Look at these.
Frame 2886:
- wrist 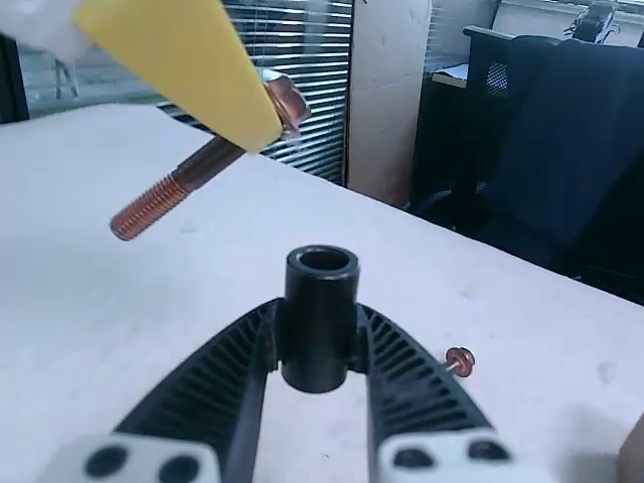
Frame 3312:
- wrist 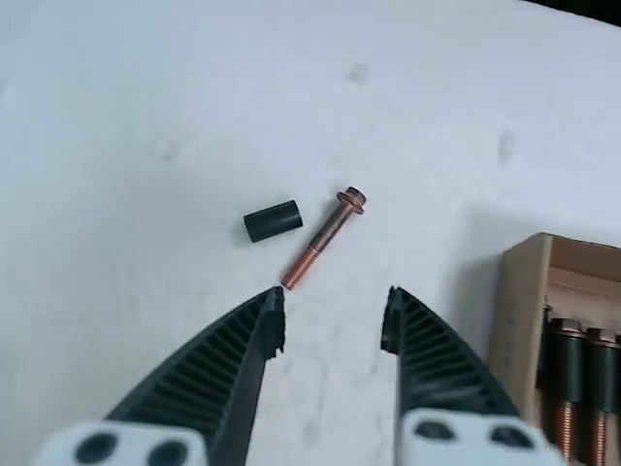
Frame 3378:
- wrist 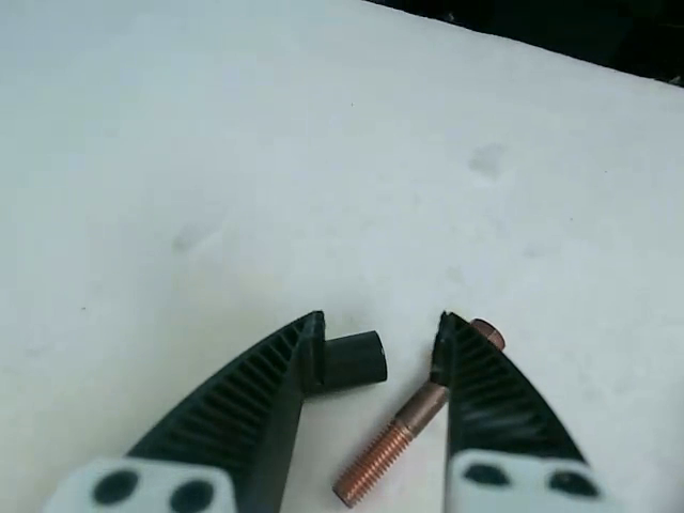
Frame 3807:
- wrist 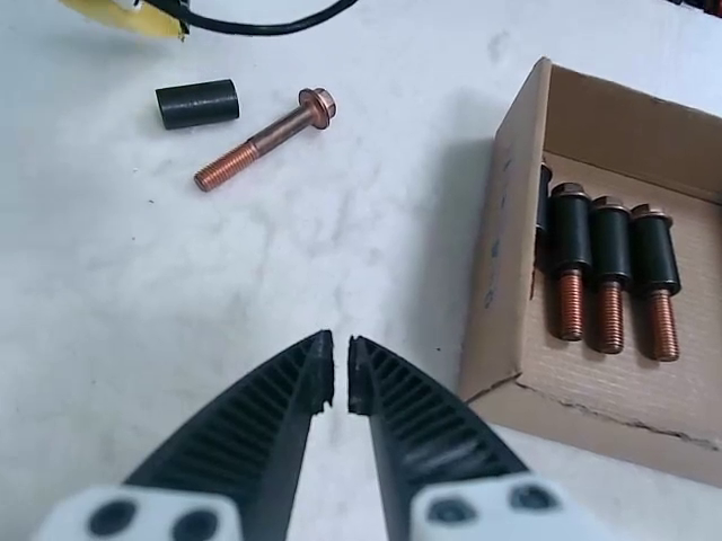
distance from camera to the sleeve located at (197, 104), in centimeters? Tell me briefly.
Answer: About 24.5 centimetres from the camera.
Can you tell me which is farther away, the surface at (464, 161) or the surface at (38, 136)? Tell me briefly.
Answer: the surface at (464, 161)
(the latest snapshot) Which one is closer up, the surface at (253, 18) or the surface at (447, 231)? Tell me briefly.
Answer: The surface at (447, 231) is closer.
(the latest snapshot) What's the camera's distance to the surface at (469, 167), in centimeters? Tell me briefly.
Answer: I'd estimate 27.3 centimetres.
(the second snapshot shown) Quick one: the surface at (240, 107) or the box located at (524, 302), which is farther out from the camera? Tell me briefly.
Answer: The surface at (240, 107), it's more distant.
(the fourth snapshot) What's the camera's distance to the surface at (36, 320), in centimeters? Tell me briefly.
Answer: It's roughly 19.5 centimetres from the lens.
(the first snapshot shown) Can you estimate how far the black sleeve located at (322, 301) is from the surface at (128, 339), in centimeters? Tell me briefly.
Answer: 21.7 centimetres
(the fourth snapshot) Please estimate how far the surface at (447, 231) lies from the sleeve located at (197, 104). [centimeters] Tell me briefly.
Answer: I'd say 13.5 centimetres.
